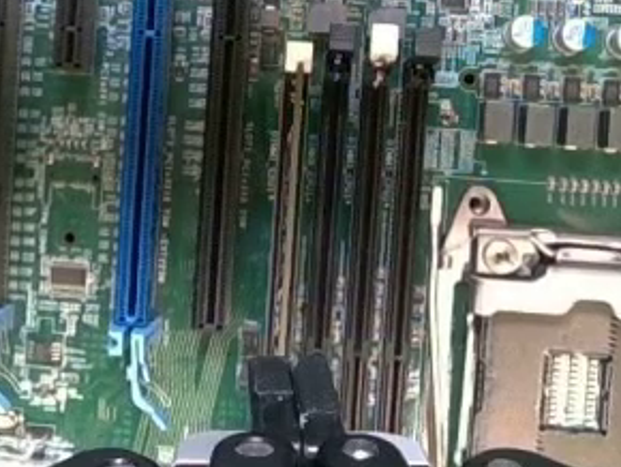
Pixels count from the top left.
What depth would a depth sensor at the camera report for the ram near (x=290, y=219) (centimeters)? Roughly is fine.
22 cm
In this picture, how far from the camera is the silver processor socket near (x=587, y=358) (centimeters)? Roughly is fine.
23 cm
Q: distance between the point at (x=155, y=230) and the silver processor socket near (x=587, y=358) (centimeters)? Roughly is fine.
12 cm
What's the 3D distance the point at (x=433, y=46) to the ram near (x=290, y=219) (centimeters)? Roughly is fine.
6 cm
